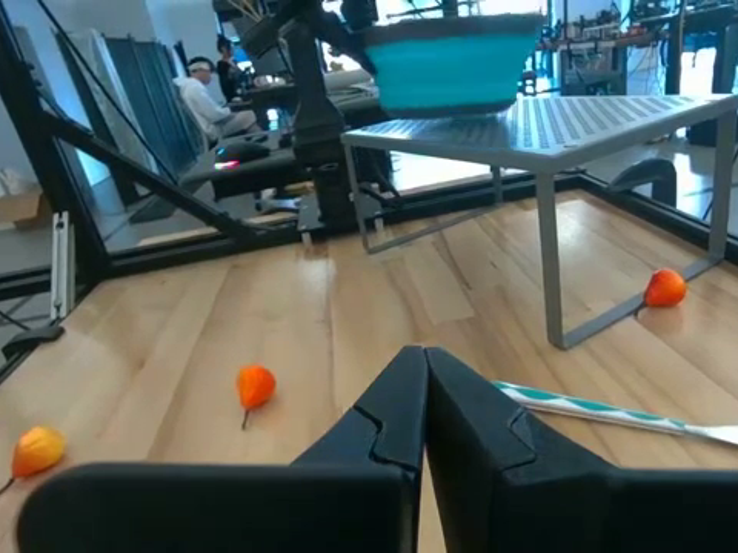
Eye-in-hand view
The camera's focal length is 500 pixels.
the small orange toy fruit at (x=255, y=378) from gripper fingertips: 301 millimetres
